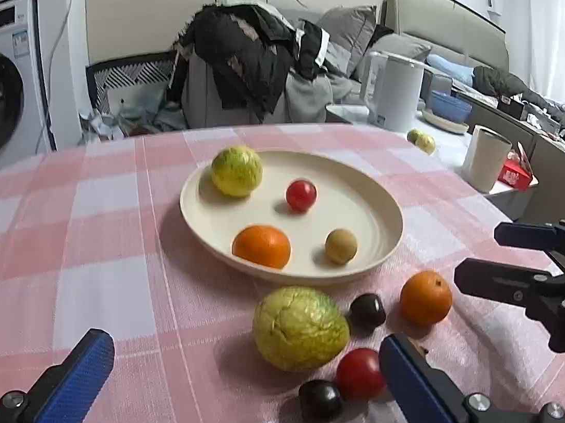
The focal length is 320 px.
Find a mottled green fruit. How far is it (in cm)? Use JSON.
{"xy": [301, 330], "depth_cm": 15.0}
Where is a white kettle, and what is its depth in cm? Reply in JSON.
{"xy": [393, 78], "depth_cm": 72.5}
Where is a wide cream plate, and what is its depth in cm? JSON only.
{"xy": [352, 201], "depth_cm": 31.5}
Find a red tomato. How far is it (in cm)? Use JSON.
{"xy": [358, 379], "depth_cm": 14.7}
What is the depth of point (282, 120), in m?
1.18
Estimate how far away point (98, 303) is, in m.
0.21
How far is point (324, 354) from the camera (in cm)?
15.3
